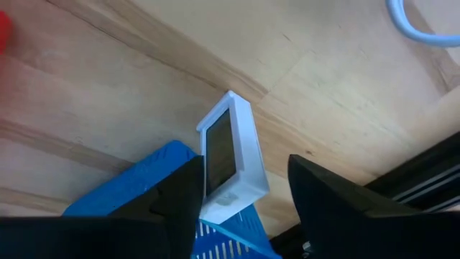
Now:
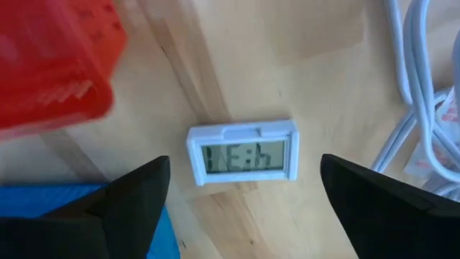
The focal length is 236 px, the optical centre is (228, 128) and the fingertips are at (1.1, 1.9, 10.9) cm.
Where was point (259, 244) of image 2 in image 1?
[319, 152]
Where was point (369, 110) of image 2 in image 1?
out of view
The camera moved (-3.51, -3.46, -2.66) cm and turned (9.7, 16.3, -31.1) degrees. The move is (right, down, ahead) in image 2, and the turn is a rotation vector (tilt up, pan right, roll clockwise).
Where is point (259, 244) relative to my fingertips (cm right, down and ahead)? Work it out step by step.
In image 1: (319, 152)
Lens distortion: small
Without the rotation = (319, 152) rotated by (-9.7, -16.3, 31.1) degrees = (218, 215)
Shift in x = 218 - 259 = -41 px
Pixels from centre = 218 - 228 = -10 px
Depth = (focal length * move right - pixels from centre * move ahead) / shift = (236 * (-3.51) - (-10) * (-2.66)) / (-41) = (-828.36 - 26.6) / (-41) = -854.96 / (-41) = 20.9 cm
Right of the camera = (x - centre x) * depth / focal length = (259 - 228) * 20.9 / 236 = 2.7 cm
Down from the camera = (y - centre y) * depth / focal length = (244 - 128) * 20.9 / 236 = 10.3 cm
Offset = (right, down, depth) - fingertips = (2.7, 10.3, 20.9) - (1.1, 1.9, 10.9) = (1.6, 8.4, 10.0) cm
Would the fingertips close on that exact spot? no
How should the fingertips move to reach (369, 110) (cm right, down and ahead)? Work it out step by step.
In image 1: out of view, so can't triangulate
Depth by eye ~ 14.2 cm
Right of the camera = (x - centre x) * depth / focal length = (369 - 228) * 14.2 / 236 = 8.5 cm
Down from the camera = (y - centre y) * depth / focal length = (110 - 128) * 14.2 / 236 = -1.1 cm
Offset = (right, down, depth) - fingertips = (8.5, -1.1, 14.2) - (1.1, 1.9, 10.9) = (7.4, -3.0, 3.3) cm
Would the fingertips close on that exact spot? no
